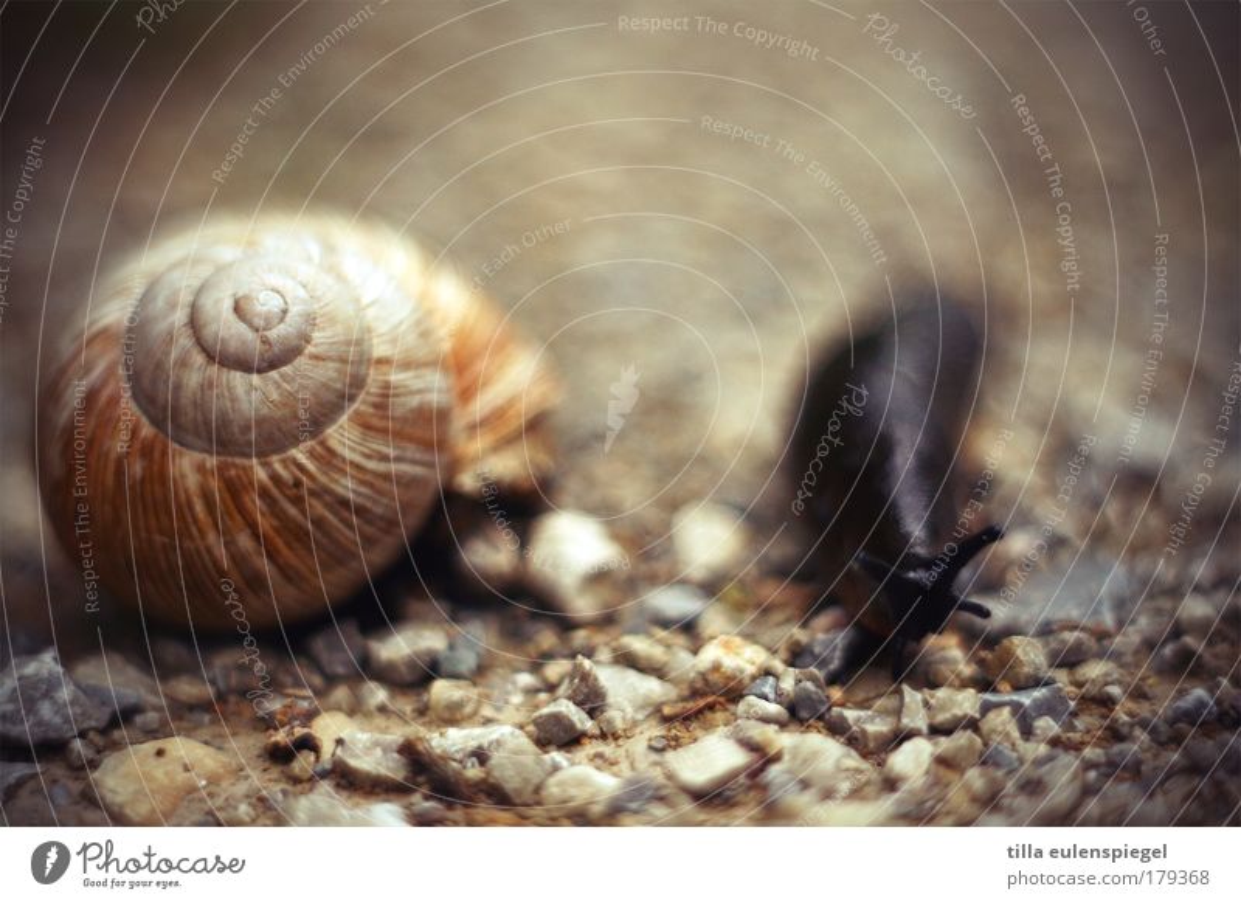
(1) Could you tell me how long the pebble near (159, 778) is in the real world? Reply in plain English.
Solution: Tip to tip, the pebble near (159, 778) measures about 0.011 meters.
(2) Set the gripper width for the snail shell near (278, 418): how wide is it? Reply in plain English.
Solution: The estimated width of the snail shell near (278, 418) is 0.039 meters.
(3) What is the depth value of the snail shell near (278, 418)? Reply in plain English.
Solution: Relative to the camera, the snail shell near (278, 418) sits at a depth of 0.130 meters.
